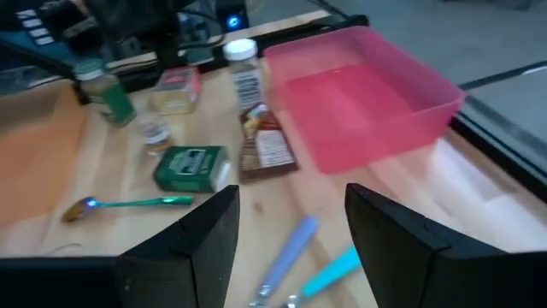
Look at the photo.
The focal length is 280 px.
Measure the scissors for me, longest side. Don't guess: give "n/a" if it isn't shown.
n/a
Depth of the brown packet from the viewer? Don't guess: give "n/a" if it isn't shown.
395 mm
